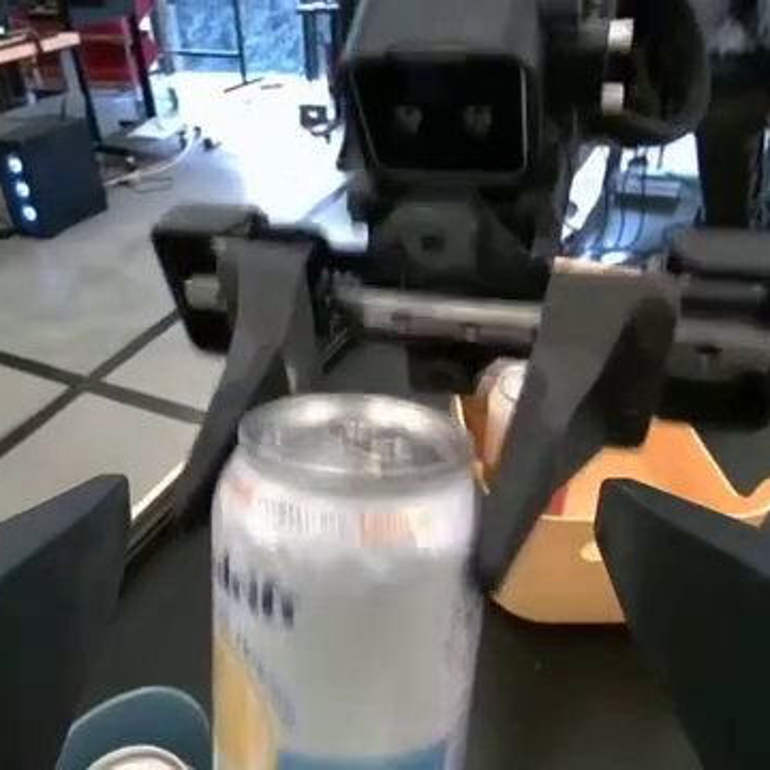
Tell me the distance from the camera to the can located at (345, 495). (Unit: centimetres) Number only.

12.7

